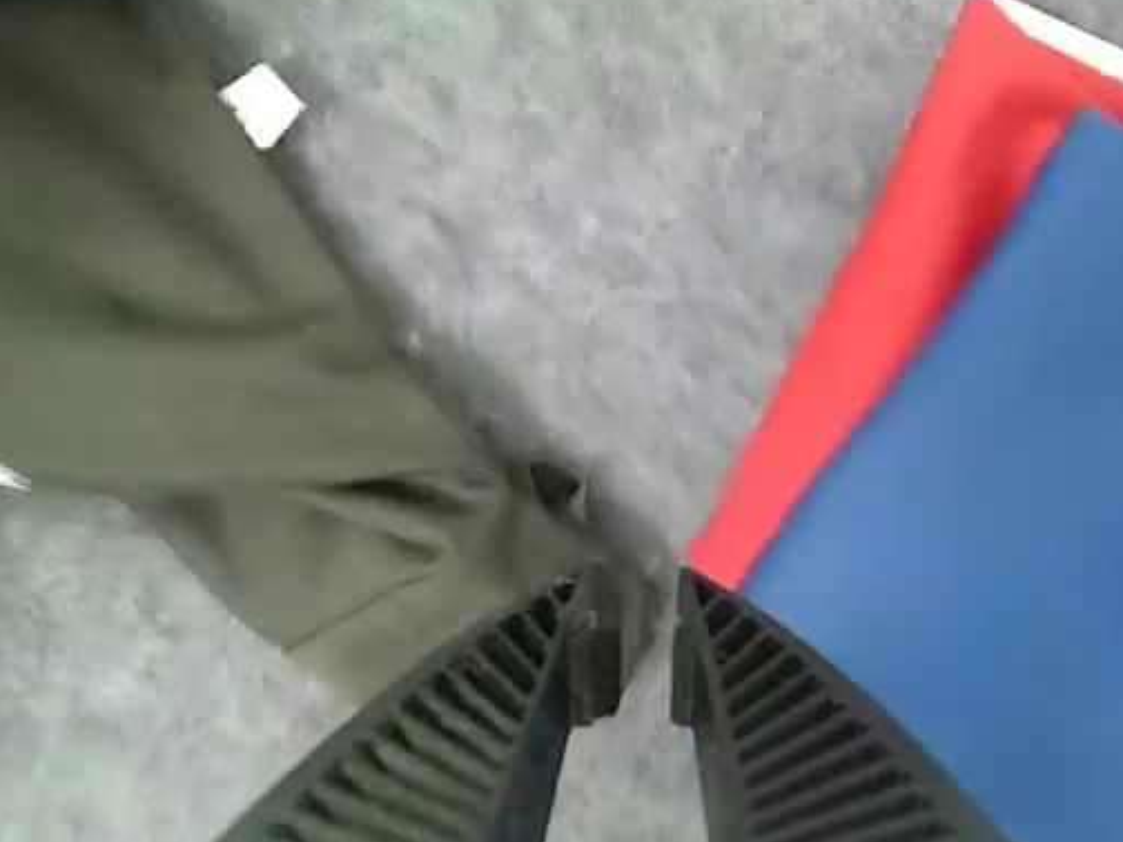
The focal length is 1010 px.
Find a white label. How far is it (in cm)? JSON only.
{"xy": [261, 108], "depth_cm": 24.6}
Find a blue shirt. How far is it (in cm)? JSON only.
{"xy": [1119, 522], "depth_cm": 19.8}
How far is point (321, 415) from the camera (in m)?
0.26
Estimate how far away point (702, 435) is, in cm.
26.2
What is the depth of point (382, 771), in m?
0.09
